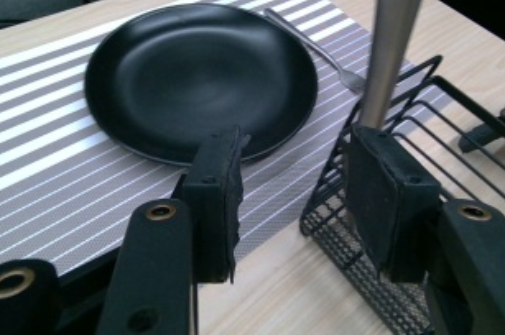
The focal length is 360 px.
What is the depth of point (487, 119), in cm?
19.4
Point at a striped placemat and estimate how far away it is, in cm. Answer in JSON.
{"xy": [35, 189], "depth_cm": 27.4}
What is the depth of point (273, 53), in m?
0.369
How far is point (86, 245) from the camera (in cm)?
25.3
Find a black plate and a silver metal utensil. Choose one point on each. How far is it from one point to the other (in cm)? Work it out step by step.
Black plate: pixel (198, 71), depth ≈ 35.3 cm
Silver metal utensil: pixel (352, 81), depth ≈ 37.5 cm
Difference in the image plane ≈ 15.8 cm
Depth difference = 37.5 − 35.3 = 2.2 cm
Straight-line distance = √(difference in the image plane² + depth difference²) = √(15.8² + 2.2²) = 16.0 cm
